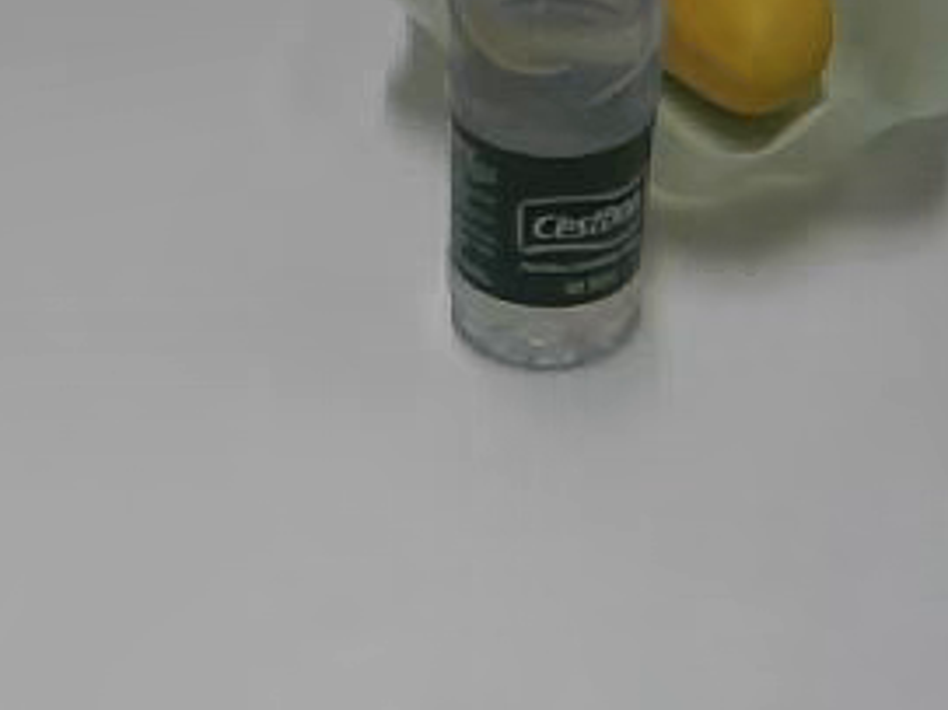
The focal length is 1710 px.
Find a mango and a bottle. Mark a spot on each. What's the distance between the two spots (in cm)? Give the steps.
Mango: pixel (746, 1), depth: about 57.2 cm
Bottle: pixel (554, 1), depth: about 44.2 cm
Gap in the image plane: about 8.3 cm
Depth gap = 57.2 - 44.2 = 13.0 cm
Distance = sqrt(gap in the image plane^2 + depth gap^2) = sqrt(8.3^2 + 13.0^2) = 15.4 cm
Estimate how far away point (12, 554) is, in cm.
46.4
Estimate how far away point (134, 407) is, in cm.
50.4
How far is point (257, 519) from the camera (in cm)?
47.5
